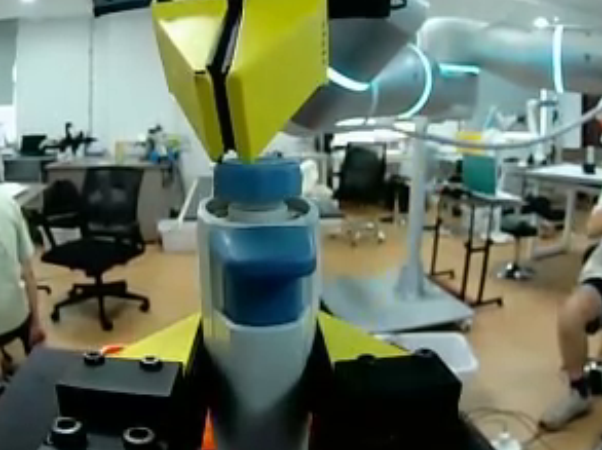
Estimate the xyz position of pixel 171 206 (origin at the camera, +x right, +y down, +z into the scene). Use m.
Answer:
(-1.231, -0.160, 4.050)

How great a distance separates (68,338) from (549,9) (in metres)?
5.840

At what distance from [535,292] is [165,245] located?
118.10 inches

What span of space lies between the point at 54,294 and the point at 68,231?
0.698 m

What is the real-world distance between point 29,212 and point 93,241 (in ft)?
5.769

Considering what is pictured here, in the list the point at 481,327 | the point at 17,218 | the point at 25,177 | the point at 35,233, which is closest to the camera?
the point at 17,218

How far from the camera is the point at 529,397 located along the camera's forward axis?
66.84 inches

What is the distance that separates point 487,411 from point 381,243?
259.3 cm

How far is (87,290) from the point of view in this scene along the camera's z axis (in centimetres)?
246.1

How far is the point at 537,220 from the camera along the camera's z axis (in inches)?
139.78

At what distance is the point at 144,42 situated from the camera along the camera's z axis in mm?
4598

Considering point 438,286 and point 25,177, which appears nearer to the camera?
point 438,286

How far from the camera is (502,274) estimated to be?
129.06 inches

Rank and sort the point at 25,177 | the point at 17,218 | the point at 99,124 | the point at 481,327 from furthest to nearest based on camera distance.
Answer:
the point at 99,124 → the point at 25,177 → the point at 481,327 → the point at 17,218

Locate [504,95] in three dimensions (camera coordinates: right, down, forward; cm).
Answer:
(301.6, -175.8, 568.9)

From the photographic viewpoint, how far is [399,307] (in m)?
2.507

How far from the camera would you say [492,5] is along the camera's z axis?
4433 millimetres

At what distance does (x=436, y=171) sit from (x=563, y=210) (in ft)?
5.165

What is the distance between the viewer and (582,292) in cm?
150.7

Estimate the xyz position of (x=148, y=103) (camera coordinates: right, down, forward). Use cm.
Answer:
(-178.4, -140.2, 476.8)

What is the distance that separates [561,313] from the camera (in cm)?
154.9

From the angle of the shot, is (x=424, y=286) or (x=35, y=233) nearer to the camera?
(x=424, y=286)

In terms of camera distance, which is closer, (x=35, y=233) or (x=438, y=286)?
(x=438, y=286)
